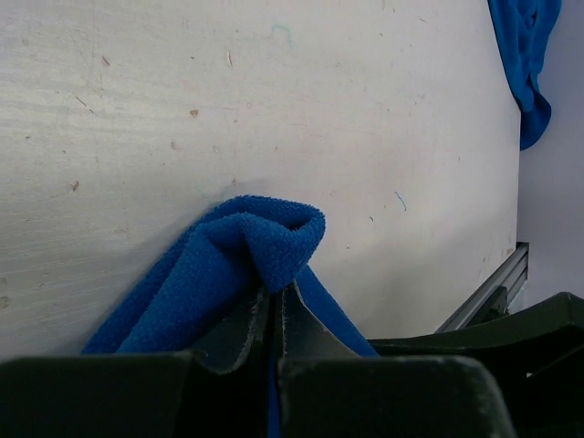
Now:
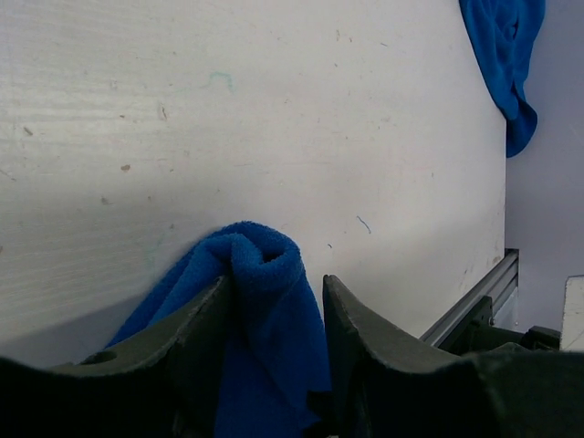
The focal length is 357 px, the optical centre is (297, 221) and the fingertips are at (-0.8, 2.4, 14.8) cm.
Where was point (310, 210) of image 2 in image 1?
[356, 180]
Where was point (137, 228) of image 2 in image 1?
[202, 178]
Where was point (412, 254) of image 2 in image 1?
[441, 236]
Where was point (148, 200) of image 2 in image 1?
[213, 149]
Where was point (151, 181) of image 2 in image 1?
[216, 130]
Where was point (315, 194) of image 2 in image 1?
[360, 164]
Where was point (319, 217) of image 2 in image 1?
[363, 188]
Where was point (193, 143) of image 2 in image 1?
[255, 96]
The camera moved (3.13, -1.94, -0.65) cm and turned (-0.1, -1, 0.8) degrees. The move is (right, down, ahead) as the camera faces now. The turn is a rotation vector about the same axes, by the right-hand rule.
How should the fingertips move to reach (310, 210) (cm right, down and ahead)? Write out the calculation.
Same point in image 1: (356, 180)
Lens distortion: small
Corrected for the turn = (356, 180) rotated by (0.1, 1, -0.8) degrees = (362, 178)
Shift in x = 362 - 310 = 52 px
Pixels from centre = 362 - 297 = 65 px
Depth = (focal length * move right - pixels from centre * move ahead) / shift = (357 * 3.13 - 65 * (-0.65)) / 52 = (1117.41 - (-42.25)) / 52 = 1159.66 / 52 = 22.3 cm
Right of the camera = (x - centre x) * depth / focal length = (310 - 297) * 22.3 / 357 = 0.8 cm
Down from the camera = (y - centre y) * depth / focal length = (210 - 221) * 22.3 / 357 = -0.7 cm
From the fingertips = (right, down, depth) - fingertips = (0.8, -0.7, 22.3) - (-0.8, 2.4, 14.8) = (1.6, -3.1, 7.5) cm
Is that point where the fingertips would close? no
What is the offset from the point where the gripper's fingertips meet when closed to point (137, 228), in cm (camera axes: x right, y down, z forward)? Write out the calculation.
Same point in image 1: (202, 178)
Lens distortion: small
Corrected for the turn = (202, 178) rotated by (0.1, 1, -0.8) degrees = (208, 179)
Shift in x = 208 - 137 = 71 px
Pixels from centre = 208 - 297 = -89 px
Depth = (focal length * move right - pixels from centre * move ahead) / shift = (357 * 3.13 - (-89) * (-0.65)) / 71 = (1117.41 - 57.85) / 71 = 1059.56 / 71 = 14.9 cm
Right of the camera = (x - centre x) * depth / focal length = (137 - 297) * 14.9 / 357 = -6.7 cm
Down from the camera = (y - centre y) * depth / focal length = (228 - 221) * 14.9 / 357 = 0.3 cm
From the fingertips = (right, down, depth) - fingertips = (-6.7, 0.3, 14.9) - (-0.8, 2.4, 14.8) = (-5.9, -2.1, 0.1) cm
Is that point where the fingertips would close? no
